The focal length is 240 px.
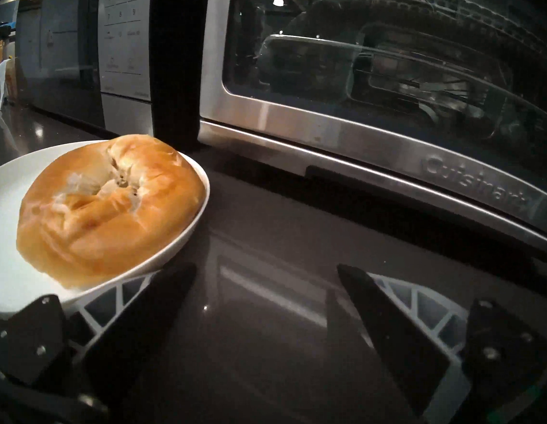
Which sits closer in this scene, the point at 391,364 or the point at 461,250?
the point at 391,364

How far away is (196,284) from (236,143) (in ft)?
0.347

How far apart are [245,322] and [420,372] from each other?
72mm

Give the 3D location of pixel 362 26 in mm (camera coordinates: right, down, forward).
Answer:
(51, -105, 117)

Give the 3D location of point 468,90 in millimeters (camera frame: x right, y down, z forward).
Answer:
(107, -65, 107)

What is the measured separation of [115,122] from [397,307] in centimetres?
27.8

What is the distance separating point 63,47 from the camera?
0.214 m

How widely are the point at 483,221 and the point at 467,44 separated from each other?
9.9 centimetres

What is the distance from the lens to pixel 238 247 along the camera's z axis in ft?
0.465

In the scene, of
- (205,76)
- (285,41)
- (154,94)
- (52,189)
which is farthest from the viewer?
(154,94)

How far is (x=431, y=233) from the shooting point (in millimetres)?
184

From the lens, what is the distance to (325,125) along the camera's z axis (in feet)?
0.455

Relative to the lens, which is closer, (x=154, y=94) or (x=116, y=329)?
(x=116, y=329)

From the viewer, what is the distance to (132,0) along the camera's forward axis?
14.5cm

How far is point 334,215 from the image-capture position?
7.39 inches

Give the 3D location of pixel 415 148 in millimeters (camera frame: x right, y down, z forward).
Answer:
(79, -35, 123)

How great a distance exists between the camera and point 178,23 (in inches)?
6.36

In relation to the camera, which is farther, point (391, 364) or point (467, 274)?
point (467, 274)

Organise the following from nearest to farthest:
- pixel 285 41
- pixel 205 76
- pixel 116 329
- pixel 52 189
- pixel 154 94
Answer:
pixel 116 329 → pixel 52 189 → pixel 285 41 → pixel 205 76 → pixel 154 94

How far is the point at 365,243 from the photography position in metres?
0.163

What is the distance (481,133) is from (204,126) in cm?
18.4

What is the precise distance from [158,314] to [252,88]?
14.4 centimetres

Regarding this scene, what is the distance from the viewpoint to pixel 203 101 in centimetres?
16.7
